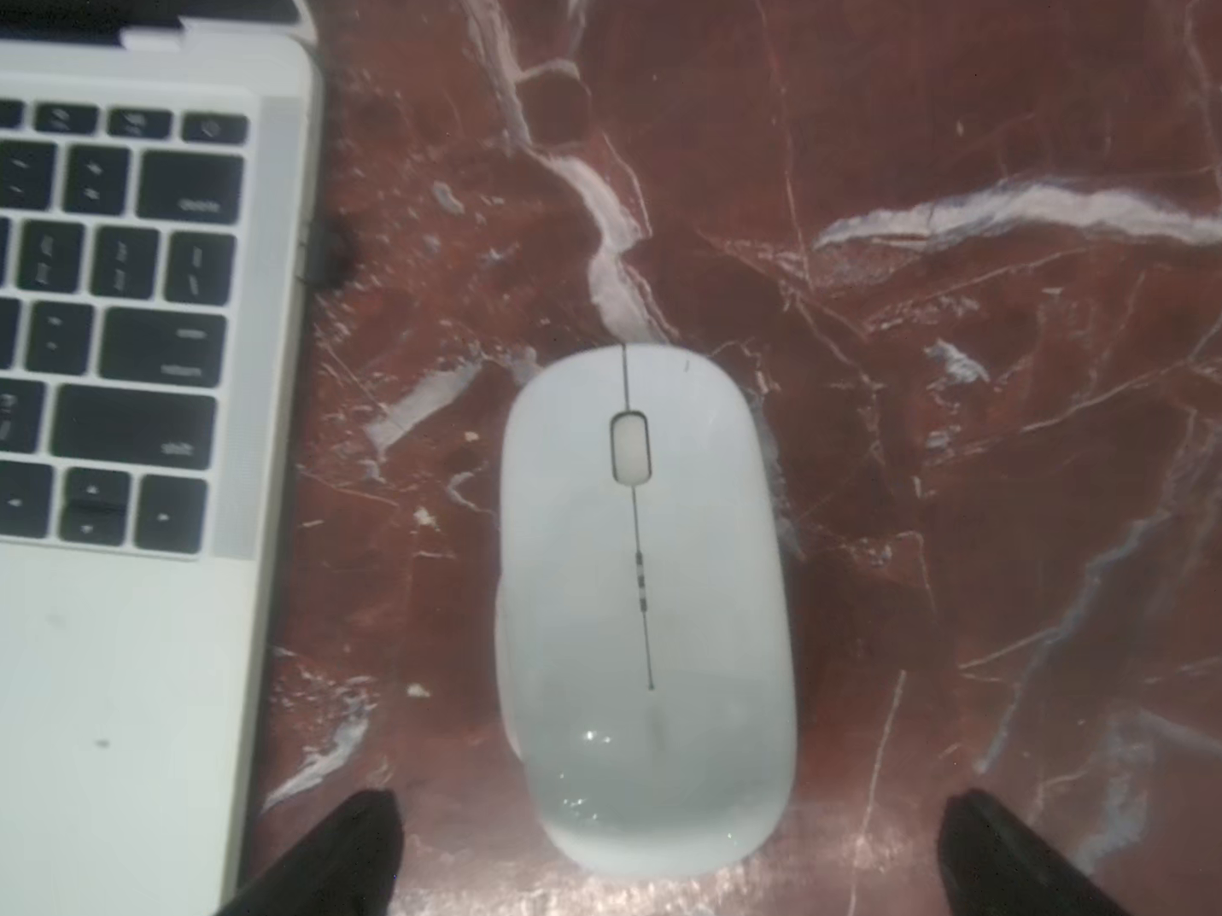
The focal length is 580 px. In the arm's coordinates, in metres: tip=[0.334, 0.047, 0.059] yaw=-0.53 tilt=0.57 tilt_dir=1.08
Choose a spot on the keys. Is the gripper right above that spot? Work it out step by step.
Keys: at (127, 432)
Going straight down, the gripper lands at: (672, 766)
Offset right in the picture ≈ -0.132 m
Offset up in the picture ≈ 0.067 m
Picture right, in the arm's axes = (cos(yaw), sin(yaw)) = (cos(-0.53), sin(-0.53)) = (0.863, -0.506)
Picture up, in the arm's axes = (-sin(yaw), cos(yaw)) = (0.506, 0.863)
Move = offset right × picture right + offset up × picture up = -0.132 × (0.863, -0.506) + 0.067 × (0.506, 0.863) = (-0.080, 0.125) m
New position = tip + move = (0.334, 0.047) + (-0.080, 0.125) = (0.254, 0.172) m
Distance to move = √((-0.080)² + 0.125²) = 0.148 m
Lined up (within 0.02 m)? 0.148 ≥ 0.02, so no
